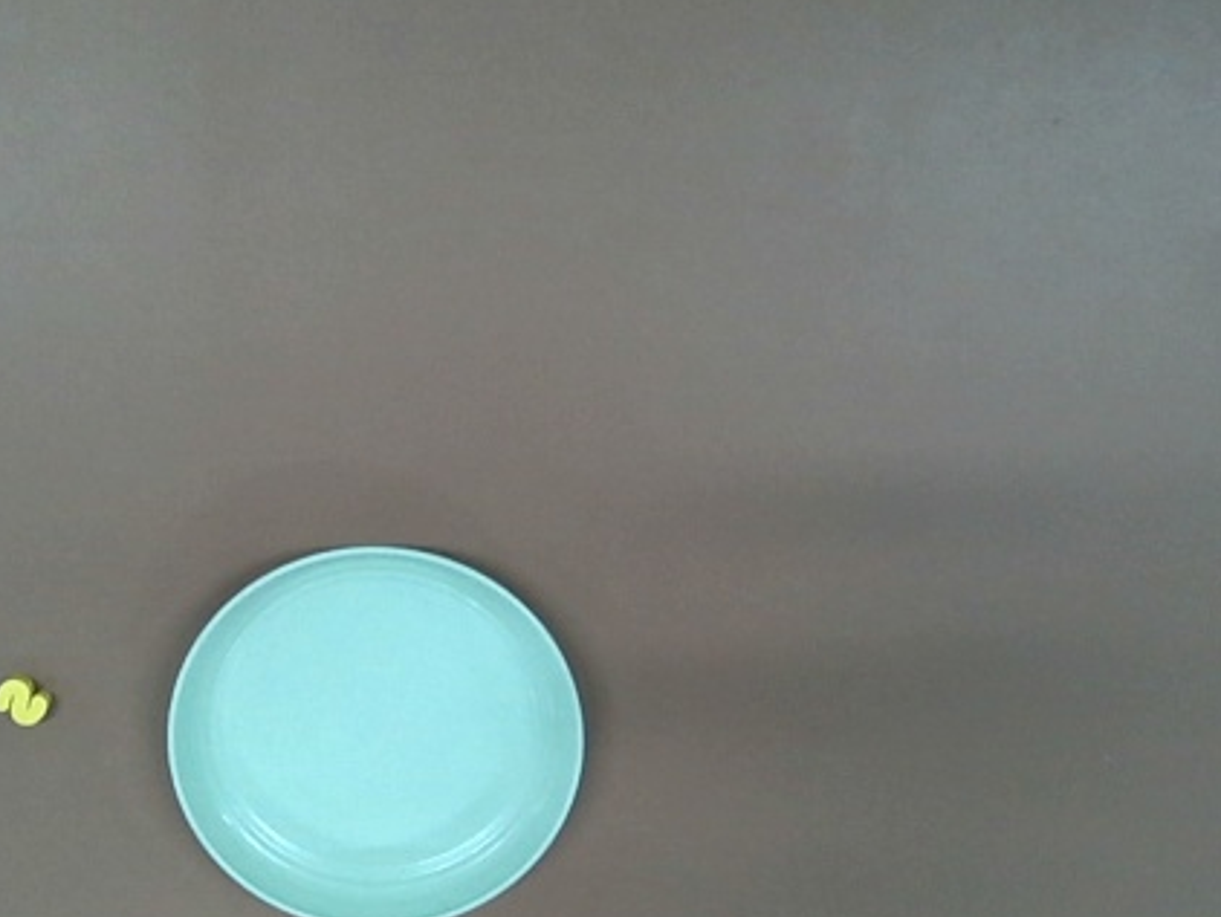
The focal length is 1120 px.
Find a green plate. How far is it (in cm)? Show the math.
Location: (371, 736)
Edge pixels: (169, 739), (583, 739)
Span in pixels = 583 - 169 = 414 px
Real span ≈ 19.8 cm
Depth = focal length · real span / span in pixels = 1120 · 19.8 / 414 = 53.6 cm
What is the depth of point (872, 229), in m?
0.502
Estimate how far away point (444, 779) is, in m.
0.564
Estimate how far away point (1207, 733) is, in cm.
57.4
